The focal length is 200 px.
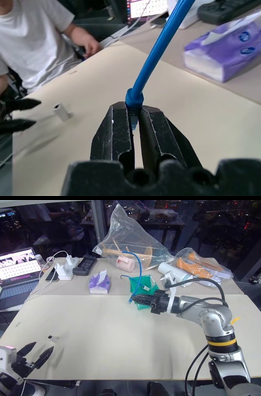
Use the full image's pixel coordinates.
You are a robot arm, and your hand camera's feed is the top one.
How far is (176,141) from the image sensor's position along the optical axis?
75mm

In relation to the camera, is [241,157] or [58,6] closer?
[241,157]

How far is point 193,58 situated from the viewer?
1.238 feet

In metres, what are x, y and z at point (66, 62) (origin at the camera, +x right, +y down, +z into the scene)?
(-0.319, -0.179, 0.973)

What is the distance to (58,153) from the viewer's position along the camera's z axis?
365 mm

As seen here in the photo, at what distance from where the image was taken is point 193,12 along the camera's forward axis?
0.56 metres

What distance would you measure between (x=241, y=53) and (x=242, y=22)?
0.05 meters

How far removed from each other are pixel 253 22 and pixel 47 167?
438mm

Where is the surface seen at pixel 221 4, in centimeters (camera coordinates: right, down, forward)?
(22.6, -23.3, 51.1)

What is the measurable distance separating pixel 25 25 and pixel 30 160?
2.321ft

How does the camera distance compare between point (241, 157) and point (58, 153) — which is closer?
point (241, 157)

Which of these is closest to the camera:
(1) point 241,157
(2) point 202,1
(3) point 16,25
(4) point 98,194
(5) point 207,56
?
(4) point 98,194

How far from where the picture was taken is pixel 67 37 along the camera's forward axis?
1.01 m

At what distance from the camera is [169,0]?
1.777 ft

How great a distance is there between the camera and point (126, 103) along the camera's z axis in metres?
0.10

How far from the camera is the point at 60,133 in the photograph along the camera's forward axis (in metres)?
0.41

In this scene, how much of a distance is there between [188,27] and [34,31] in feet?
2.23
